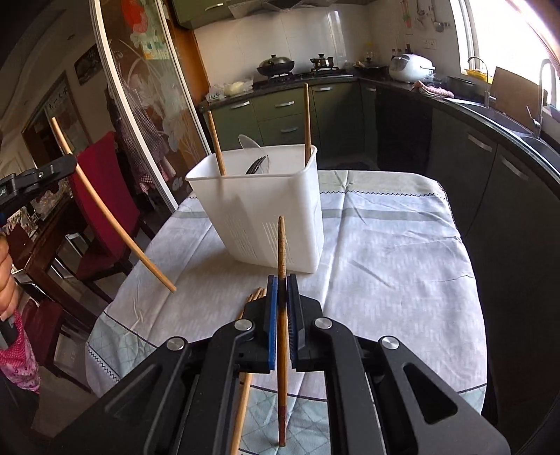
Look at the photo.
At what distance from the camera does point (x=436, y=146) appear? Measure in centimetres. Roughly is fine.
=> About 75 cm from the camera.
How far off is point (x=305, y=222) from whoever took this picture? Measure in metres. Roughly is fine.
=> It's roughly 0.22 m from the lens.
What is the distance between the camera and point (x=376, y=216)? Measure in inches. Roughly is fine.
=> The camera is 13 in from point (x=376, y=216).
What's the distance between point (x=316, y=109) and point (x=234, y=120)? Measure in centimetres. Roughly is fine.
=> Approximately 65 cm.
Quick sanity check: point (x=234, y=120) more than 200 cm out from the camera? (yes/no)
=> no
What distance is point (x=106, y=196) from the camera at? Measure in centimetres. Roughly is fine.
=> The camera is 83 cm from point (x=106, y=196).
